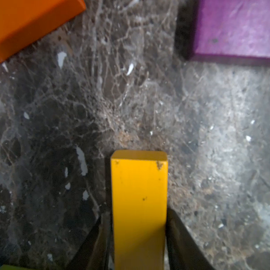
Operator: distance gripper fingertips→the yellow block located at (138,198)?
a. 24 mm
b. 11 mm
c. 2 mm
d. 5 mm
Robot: a. 24 mm
